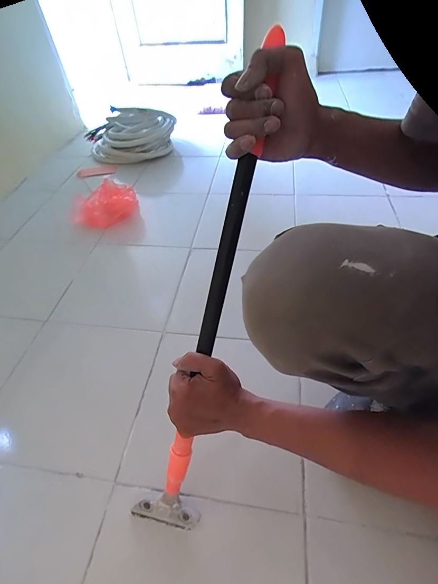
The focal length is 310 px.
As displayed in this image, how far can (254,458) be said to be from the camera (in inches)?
19.90

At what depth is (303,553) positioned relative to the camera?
428 millimetres

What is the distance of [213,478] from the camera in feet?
1.609

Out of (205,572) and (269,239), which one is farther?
(269,239)

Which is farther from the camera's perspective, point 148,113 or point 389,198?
point 148,113

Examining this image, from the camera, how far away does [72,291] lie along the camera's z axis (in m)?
0.794

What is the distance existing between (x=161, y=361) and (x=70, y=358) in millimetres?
211

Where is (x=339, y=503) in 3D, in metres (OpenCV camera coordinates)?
(0.182, 0.321, 0.464)

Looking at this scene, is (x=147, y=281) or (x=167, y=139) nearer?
(x=147, y=281)

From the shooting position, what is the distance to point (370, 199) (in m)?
1.016

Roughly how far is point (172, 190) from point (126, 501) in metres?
1.125

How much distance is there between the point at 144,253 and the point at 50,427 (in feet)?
1.643

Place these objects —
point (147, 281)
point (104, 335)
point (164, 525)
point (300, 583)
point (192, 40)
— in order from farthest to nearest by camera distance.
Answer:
point (192, 40) → point (147, 281) → point (104, 335) → point (164, 525) → point (300, 583)

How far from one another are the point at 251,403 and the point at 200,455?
0.664ft

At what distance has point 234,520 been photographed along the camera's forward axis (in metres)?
0.459

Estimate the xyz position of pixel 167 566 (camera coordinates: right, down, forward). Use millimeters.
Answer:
(-72, 381, 425)

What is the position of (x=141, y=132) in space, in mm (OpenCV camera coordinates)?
(-303, -622, 1191)

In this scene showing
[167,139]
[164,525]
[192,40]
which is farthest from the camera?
[192,40]

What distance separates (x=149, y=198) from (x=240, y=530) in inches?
43.34

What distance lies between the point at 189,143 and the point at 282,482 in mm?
1371

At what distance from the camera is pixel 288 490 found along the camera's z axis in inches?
18.78

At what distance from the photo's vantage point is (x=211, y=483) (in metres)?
0.486

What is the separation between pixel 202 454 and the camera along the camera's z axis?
19.78 inches
